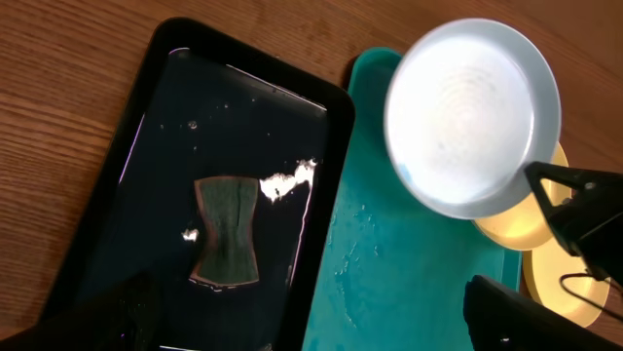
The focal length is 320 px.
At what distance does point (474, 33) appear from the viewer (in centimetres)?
29.3

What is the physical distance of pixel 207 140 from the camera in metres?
0.284

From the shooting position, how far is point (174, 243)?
0.872 ft

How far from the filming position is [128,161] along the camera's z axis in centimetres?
25.8

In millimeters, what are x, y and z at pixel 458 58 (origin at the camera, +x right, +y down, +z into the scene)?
(137, -112, 298)

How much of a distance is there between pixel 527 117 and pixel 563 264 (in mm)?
275

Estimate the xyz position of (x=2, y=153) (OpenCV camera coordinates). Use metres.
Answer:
(-0.228, -0.017, 0.229)

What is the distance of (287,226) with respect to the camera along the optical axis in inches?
12.01

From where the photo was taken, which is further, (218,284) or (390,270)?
(390,270)

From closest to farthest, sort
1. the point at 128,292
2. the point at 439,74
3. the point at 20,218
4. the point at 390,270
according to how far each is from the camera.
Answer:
the point at 128,292 → the point at 20,218 → the point at 439,74 → the point at 390,270

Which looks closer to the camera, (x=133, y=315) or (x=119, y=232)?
(x=133, y=315)

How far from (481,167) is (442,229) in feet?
0.312

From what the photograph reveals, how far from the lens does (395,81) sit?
0.283 meters

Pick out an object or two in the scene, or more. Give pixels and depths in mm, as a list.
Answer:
- dark sponge (227, 229): 268 mm
- black tray (146, 146): 264 mm
- blue tray (390, 278): 346 mm

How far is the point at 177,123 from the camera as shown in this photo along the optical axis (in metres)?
0.275

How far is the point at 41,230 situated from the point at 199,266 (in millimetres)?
117

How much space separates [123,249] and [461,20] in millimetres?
349

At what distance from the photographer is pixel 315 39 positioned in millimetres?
343
